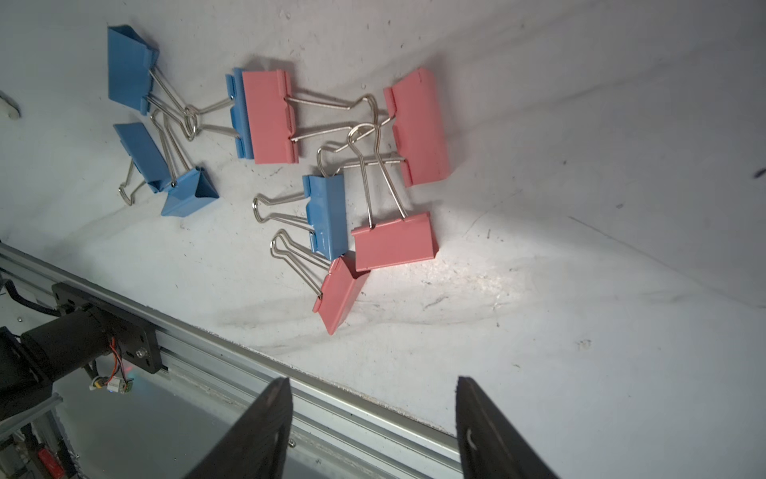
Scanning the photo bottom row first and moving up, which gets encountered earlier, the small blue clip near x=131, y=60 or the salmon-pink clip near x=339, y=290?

the salmon-pink clip

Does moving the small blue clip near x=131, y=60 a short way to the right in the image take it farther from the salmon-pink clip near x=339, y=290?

no

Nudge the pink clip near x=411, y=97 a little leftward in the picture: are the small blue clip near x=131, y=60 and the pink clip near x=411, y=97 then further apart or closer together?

closer together

